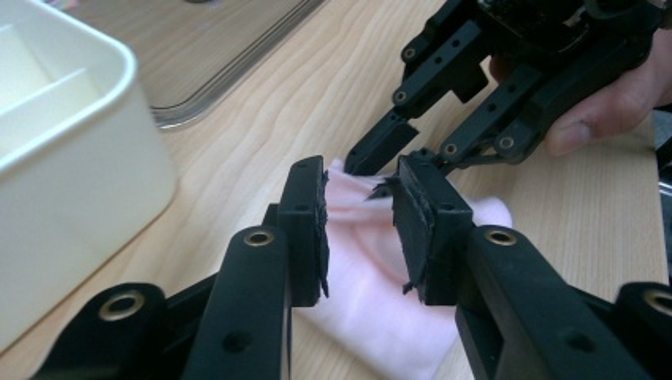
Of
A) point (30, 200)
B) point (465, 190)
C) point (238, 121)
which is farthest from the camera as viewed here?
point (238, 121)

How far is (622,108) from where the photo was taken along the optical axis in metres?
0.135

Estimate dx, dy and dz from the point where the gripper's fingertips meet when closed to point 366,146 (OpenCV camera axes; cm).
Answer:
(0.6, -2.4, 6.4)

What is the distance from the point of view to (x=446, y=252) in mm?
68

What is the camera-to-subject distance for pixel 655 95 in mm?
138

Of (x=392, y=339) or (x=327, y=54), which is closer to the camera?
(x=392, y=339)

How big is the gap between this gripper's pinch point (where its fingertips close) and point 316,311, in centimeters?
6.6

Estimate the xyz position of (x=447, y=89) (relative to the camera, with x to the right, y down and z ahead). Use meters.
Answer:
(0.056, -0.051, 0.172)

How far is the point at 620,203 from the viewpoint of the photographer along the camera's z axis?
7.88 inches

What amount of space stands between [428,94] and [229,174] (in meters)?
0.117

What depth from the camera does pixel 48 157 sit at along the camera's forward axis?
11.1cm

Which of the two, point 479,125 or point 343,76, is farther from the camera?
point 343,76

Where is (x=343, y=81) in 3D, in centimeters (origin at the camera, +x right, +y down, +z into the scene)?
(0.5, -8.0, 25.2)

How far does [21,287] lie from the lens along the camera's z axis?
0.423ft

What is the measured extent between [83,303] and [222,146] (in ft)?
0.347

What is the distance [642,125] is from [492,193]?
0.140 m

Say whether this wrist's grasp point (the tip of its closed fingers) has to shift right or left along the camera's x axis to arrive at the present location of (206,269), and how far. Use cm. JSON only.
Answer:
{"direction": "left", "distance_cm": 7.2}

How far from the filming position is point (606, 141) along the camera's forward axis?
9.03 inches

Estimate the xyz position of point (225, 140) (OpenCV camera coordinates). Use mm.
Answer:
(-68, -31, 213)

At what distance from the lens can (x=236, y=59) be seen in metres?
0.258

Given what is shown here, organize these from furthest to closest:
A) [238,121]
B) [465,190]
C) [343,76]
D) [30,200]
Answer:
[343,76]
[238,121]
[465,190]
[30,200]

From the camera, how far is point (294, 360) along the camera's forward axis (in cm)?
14.3

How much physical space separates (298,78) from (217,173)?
3.86 inches

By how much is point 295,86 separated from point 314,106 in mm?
25

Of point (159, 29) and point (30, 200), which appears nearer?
point (30, 200)

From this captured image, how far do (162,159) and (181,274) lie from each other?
5.7 cm

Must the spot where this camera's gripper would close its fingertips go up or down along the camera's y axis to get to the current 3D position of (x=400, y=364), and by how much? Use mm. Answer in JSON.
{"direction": "down", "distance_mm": 68}
